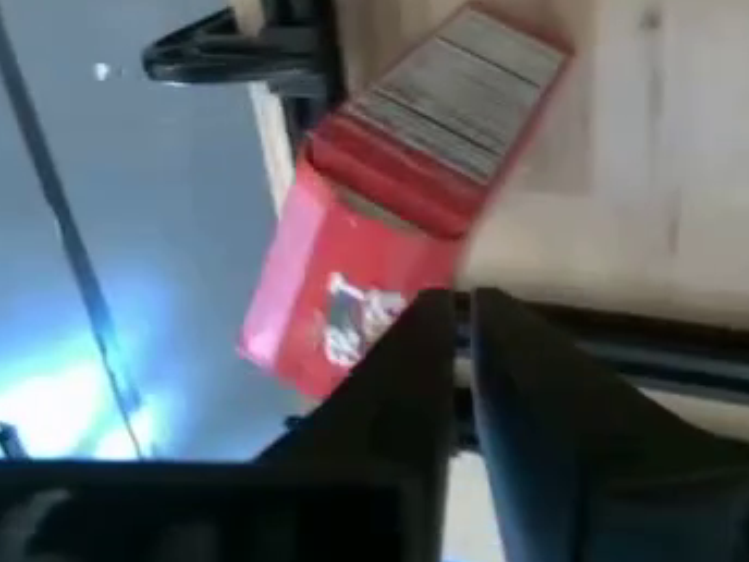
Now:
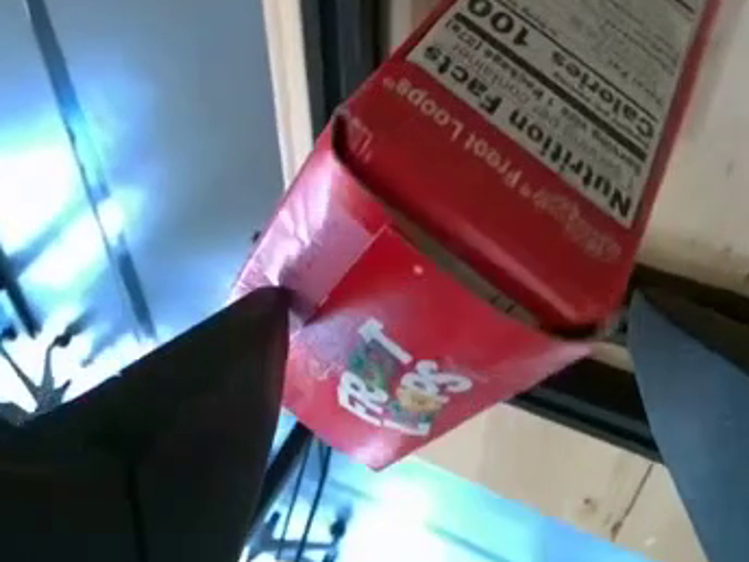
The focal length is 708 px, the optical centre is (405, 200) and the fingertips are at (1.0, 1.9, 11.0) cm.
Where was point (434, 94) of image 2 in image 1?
[361, 125]
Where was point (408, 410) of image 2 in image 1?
[371, 341]
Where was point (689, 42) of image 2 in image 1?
[535, 101]
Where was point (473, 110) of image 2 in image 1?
[386, 132]
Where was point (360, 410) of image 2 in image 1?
[343, 359]
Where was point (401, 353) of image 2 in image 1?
[357, 293]
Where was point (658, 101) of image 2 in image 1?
[509, 129]
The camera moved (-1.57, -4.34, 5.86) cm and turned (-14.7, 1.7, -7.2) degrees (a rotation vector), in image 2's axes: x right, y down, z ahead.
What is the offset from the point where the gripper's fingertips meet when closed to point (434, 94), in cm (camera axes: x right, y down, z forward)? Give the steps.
Same point in image 1: (361, 125)
Lens distortion: small
With the camera's turn undone = (361, 125) rotated by (14.7, -1.7, 7.2) degrees = (359, -75)
Disparity in y = -75 - 94 = -169 px
Pixels from centre = -75 - 200 = -275 px
Depth = (focal length × move down - pixels from centre × move ahead) / disparity = (708 × (-4.34) - (-275) × 5.86) / (-169) = (-3072.72 - (-1611.5)) / (-169) = -1461.22 / (-169) = 8.6 cm
Right of the camera = (x - centre x) × depth / focal length = (434 - 405) × 8.6 / 708 = 0.4 cm
Down from the camera = (y - centre y) × depth / focal length = (94 - 200) × 8.6 / 708 = -1.3 cm
From the fingertips = (right, down, depth) - fingertips = (0.4, -1.3, 8.6) - (1.0, 1.9, 11.0) = (-0.6, -3.2, -2.4) cm
Would the fingertips close on that exact spot? no
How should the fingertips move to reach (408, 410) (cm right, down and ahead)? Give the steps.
Same point in image 1: (371, 341)
Lens distortion: small
With the camera's turn undone = (371, 341) rotated by (14.7, -1.7, 7.2) degrees = (345, 151)
Disparity in y = 151 - 410 = -259 px
Pixels from centre = 151 - 200 = -49 px
Depth = (focal length × move down - pixels from centre × move ahead) / disparity = (708 × (-4.34) - (-49) × 5.86) / (-259) = (-3072.72 - (-287.14)) / (-259) = -2785.58 / (-259) = 10.8 cm
Right of the camera = (x - centre x) × depth / focal length = (408 - 405) × 10.8 / 708 = 0.0 cm
Down from the camera = (y - centre y) × depth / focal length = (410 - 200) × 10.8 / 708 = 3.2 cm
From the fingertips = (right, down, depth) - fingertips = (0.0, 3.2, 10.8) - (1.0, 1.9, 11.0) = (-1.0, 1.3, -0.2) cm
Would the fingertips close on that exact spot? maybe
